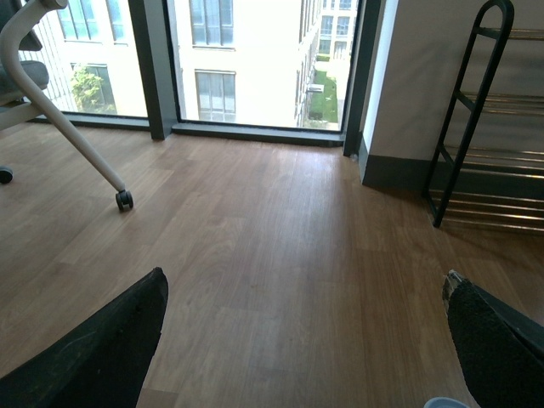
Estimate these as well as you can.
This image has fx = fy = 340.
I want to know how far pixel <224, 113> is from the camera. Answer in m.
~1.72 m
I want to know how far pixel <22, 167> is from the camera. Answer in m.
~1.28 m
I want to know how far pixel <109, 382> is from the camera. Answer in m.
~0.07 m
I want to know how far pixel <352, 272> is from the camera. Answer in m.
~0.80 m
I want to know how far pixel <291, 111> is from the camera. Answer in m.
~1.66 m
